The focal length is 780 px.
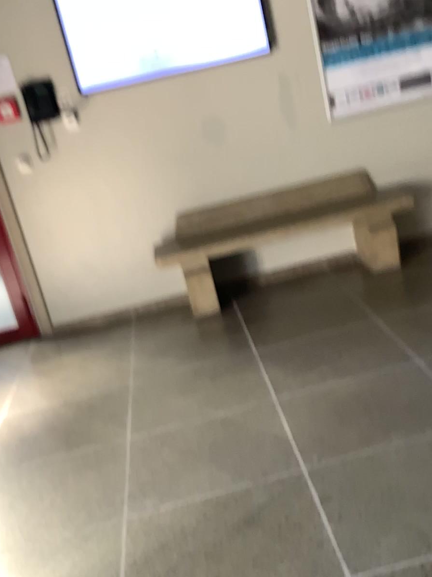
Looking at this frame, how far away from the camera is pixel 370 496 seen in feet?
8.38

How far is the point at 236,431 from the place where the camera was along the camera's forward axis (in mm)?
3248

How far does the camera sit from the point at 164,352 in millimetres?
4482

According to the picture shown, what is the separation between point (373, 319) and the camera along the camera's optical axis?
415 cm

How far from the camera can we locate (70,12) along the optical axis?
15.9 feet

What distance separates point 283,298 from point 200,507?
2311mm

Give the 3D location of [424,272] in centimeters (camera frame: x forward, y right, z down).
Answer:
(474, 128, -10)

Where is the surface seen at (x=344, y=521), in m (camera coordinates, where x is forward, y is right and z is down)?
(2.46, 0.41, 0.75)

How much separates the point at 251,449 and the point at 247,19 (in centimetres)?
306

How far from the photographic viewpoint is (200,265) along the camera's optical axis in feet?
16.2

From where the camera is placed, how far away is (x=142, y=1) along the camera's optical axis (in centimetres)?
487

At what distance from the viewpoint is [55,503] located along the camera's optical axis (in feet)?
9.95

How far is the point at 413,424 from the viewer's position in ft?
9.68

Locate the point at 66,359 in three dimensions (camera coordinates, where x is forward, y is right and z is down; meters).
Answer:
(4.79, -0.91, 0.44)
